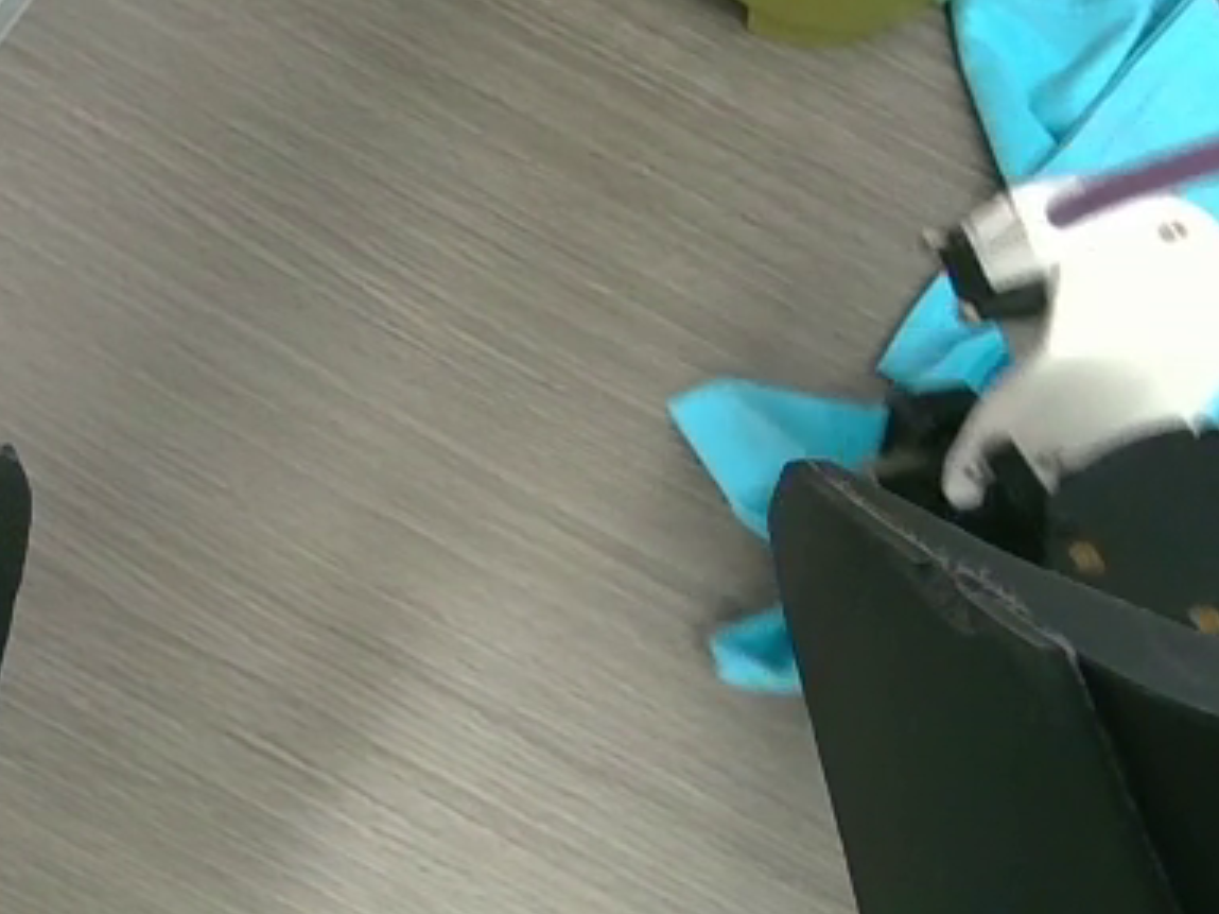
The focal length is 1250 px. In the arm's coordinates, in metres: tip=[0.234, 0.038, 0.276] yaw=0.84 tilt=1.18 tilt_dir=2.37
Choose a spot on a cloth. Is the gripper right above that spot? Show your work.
Cloth: pixel (1106, 58)
Spot straight below the gripper: (344, 635)
Offset right in the picture ≈ 0.289 m
Offset up in the picture ≈ 0.215 m
Picture right, in the arm's axes = (cos(yaw), sin(yaw)) = (cos(0.84), sin(0.84)) = (0.667, 0.745)
Picture up, in the arm's axes = (-sin(yaw), cos(yaw)) = (-0.745, 0.667)
Move = offset right × picture right + offset up × picture up = 0.289 × (0.667, 0.745) + 0.215 × (-0.745, 0.667) = (0.033, 0.359) m
Goal = tip + move = (0.234, 0.038) + (0.033, 0.359) = (0.267, 0.397) m
Length of the move = √(0.033² + 0.359²) = 0.361 m
Lined up (within 0.02 m)? 0.361 ≥ 0.02, so no
